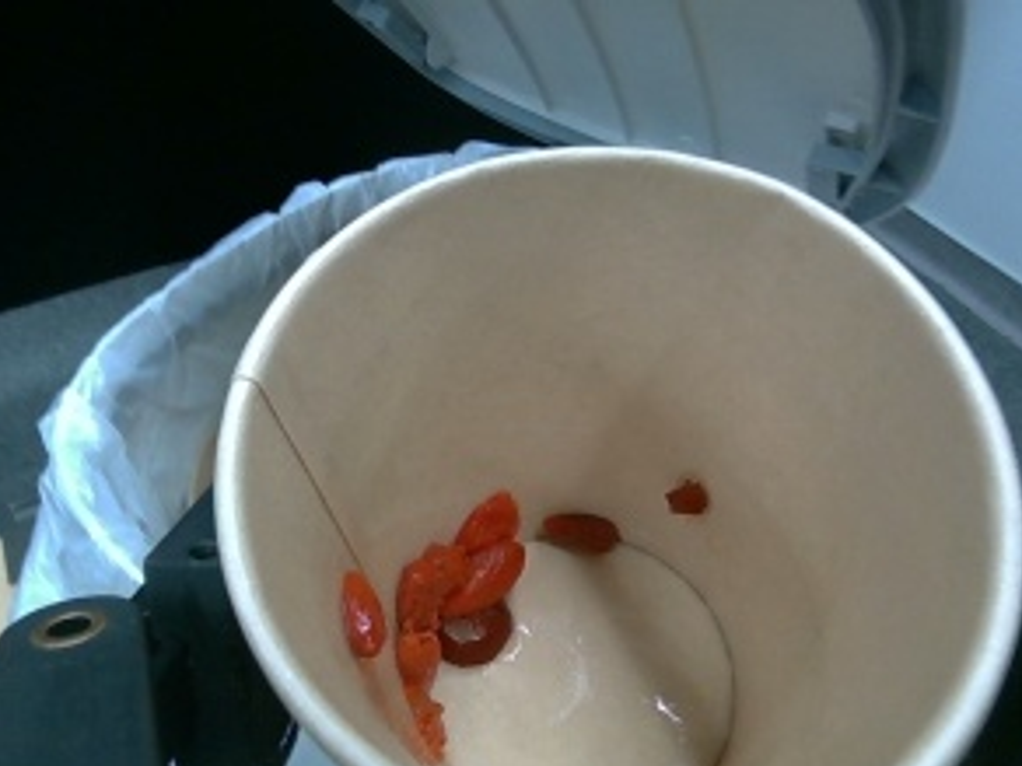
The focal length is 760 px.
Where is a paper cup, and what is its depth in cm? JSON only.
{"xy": [600, 323], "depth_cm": 11.5}
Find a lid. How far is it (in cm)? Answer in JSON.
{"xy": [796, 89], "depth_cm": 18.3}
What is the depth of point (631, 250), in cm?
10.0
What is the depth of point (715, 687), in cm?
13.9
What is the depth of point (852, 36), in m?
0.157
